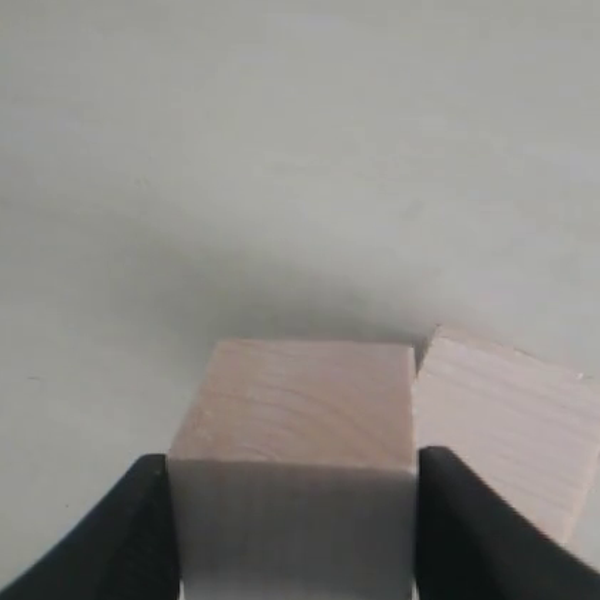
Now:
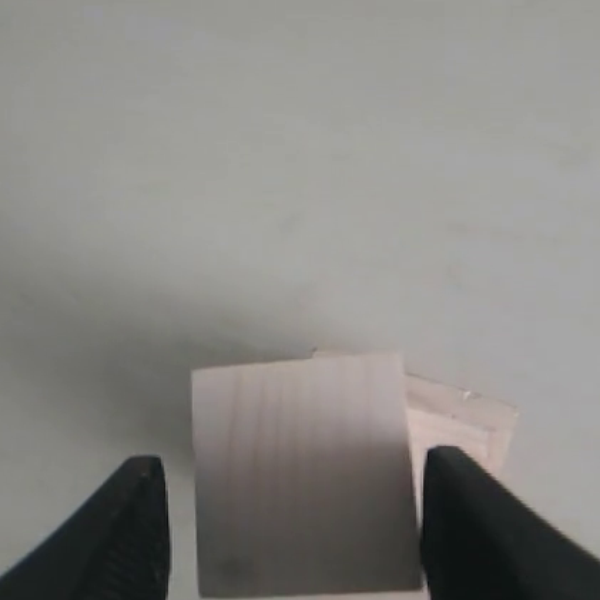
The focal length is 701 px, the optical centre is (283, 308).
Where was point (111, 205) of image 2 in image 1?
[249, 181]
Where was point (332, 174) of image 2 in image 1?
[458, 163]
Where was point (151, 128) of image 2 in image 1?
[290, 112]
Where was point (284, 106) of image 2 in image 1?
[416, 96]
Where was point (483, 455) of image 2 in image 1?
[592, 431]
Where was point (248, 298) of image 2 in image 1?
[369, 274]
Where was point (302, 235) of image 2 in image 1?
[425, 219]
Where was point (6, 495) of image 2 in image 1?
[143, 431]
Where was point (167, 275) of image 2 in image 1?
[296, 248]
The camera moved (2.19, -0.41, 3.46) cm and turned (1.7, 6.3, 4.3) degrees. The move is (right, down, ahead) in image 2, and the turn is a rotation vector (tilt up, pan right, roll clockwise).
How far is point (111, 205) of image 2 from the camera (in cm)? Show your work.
Match in image 1: (249, 181)
Lens distortion: small
Without the rotation = (249, 181) rotated by (-1.7, -6.3, -4.3) degrees = (163, 207)
Shift in x = 163 − 111 = 52 px
Pixels from centre = 163 − 283 = -120 px
Depth = (focal length × move right − pixels from centre × move ahead) ÷ shift = (701 × 2.19 − (-120) × 3.46) ÷ 52 = (1535.19 − (-415.2)) ÷ 52 = 1950.39 ÷ 52 = 37.5 cm
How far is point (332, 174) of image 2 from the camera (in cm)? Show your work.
Match in image 1: (458, 163)
Lens distortion: small
Without the rotation = (458, 163) rotated by (-1.7, -6.3, -4.3) degrees = (367, 178)
Shift in x = 367 − 332 = 35 px
Pixels from centre = 367 − 283 = 84 px
Depth = (focal length × move right − pixels from centre × move ahead) ÷ shift = (701 × 2.19 − 84 × 3.46) ÷ 35 = (1535.19 − 290.64) ÷ 35 = 1244.55 ÷ 35 = 35.6 cm
